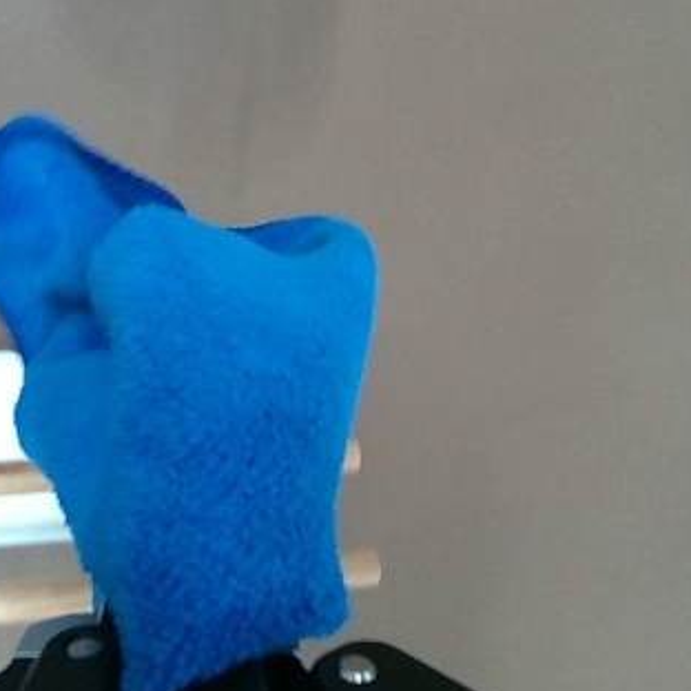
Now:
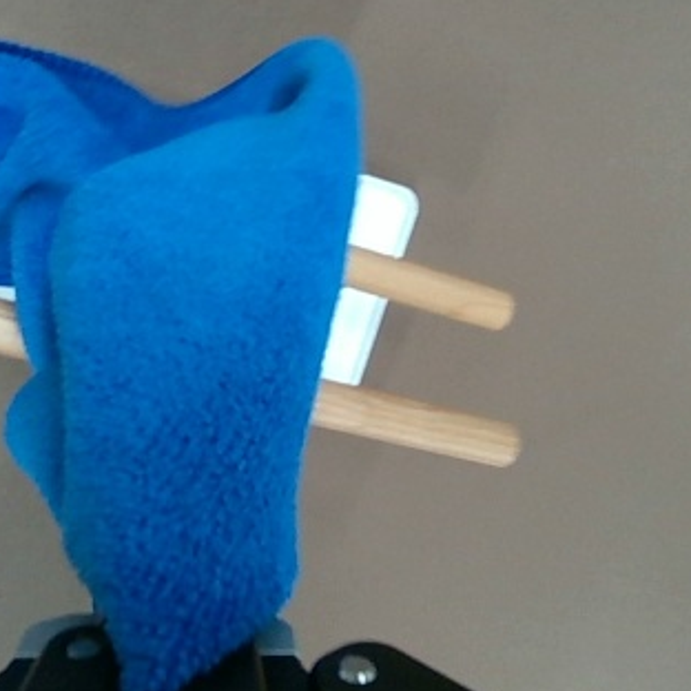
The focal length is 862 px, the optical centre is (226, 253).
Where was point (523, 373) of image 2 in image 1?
[442, 445]
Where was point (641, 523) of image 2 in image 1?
[592, 532]
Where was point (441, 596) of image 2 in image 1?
[434, 639]
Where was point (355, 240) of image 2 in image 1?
hidden
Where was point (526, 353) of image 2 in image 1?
[438, 429]
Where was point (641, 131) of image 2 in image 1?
[477, 226]
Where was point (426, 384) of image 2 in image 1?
[361, 479]
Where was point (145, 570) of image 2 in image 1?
on the gripper
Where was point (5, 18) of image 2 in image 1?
out of view
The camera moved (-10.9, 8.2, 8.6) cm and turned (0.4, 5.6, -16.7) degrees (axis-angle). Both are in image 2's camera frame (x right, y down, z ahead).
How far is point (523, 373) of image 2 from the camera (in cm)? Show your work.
In image 1: (442, 445)
Lens distortion: small
Corrected for the turn = (442, 445) rotated by (-0.4, -5.6, 16.7) degrees = (292, 489)
Disparity in x = 292 − 523 = -231 px
Pixels from centre = 292 − 226 = 66 px
Depth = (focal length × move right − pixels from centre × move ahead) ÷ disparity = (862 × (-10.9) − 66 × 8.6) ÷ (-231) = (-9395.8 − 567.6) ÷ (-231) = -9963.4 ÷ (-231) = 43.1 cm
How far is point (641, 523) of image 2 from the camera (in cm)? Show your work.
In image 1: (592, 532)
Lens distortion: small
Corrected for the turn = (592, 532) rotated by (-0.4, -5.6, 16.7) degrees = (406, 609)
Disparity in x = 406 − 641 = -235 px
Pixels from centre = 406 − 226 = 180 px
Depth = (focal length × move right − pixels from centre × move ahead) ÷ disparity = (862 × (-10.9) − 180 × 8.6) ÷ (-235) = (-9395.8 − 1548) ÷ (-235) = -10943.8 ÷ (-235) = 46.6 cm
